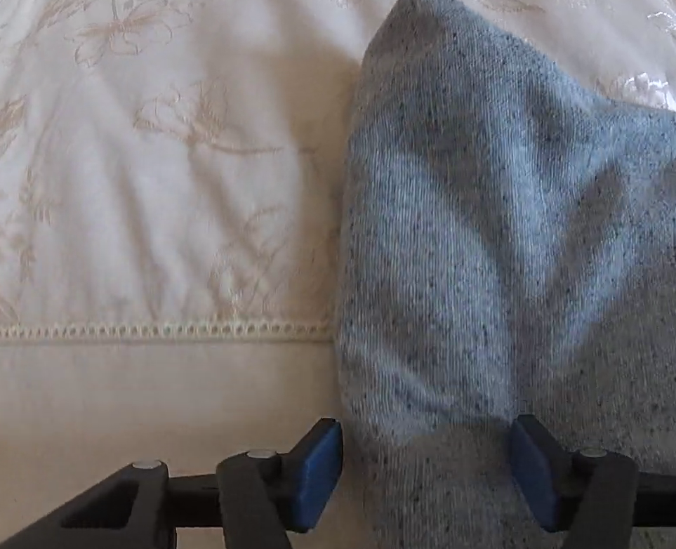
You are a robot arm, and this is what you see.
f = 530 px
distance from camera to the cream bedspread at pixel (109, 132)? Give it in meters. Roughly 0.214 m from the viewpoint.
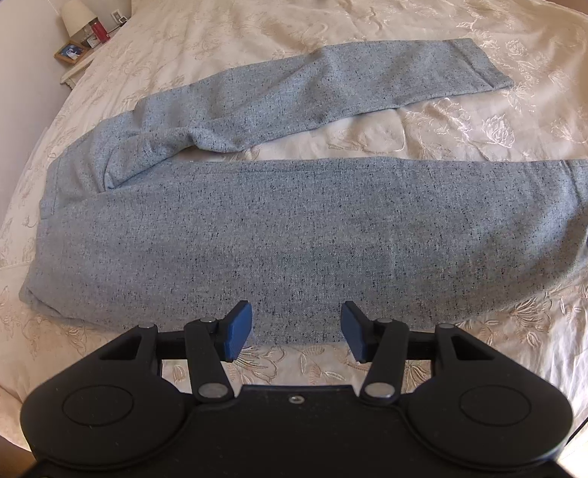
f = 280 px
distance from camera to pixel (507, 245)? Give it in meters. Roughly 0.233 m from the viewpoint.
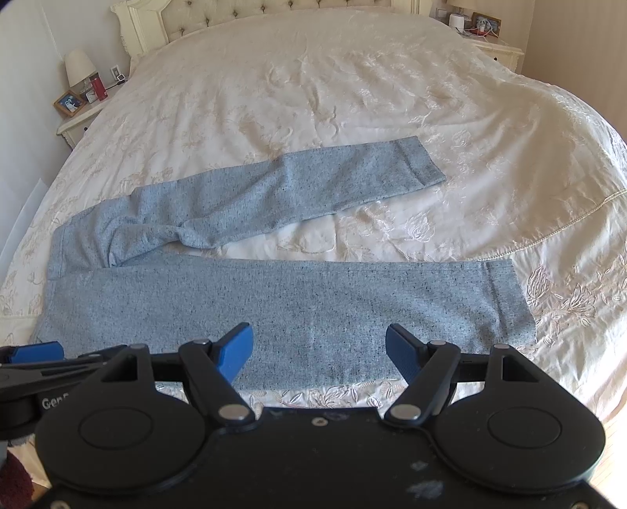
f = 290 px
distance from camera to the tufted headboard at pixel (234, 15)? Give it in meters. Roughly 1.210 m from the viewpoint.
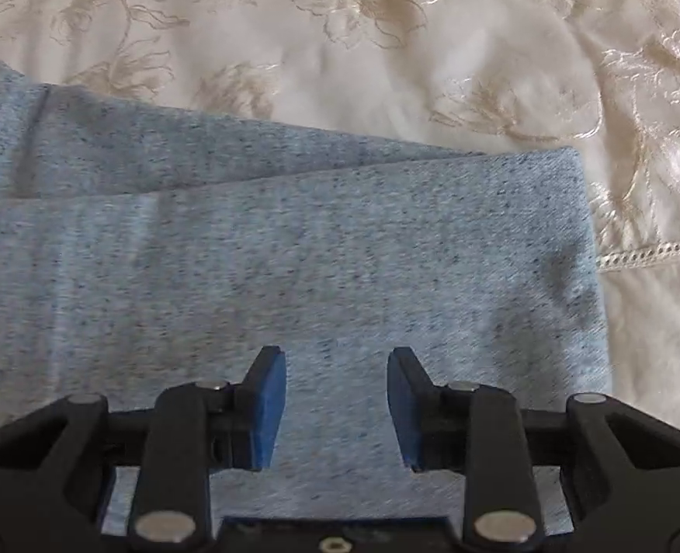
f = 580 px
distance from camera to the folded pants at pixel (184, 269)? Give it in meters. Roughly 0.245 m from the viewpoint.
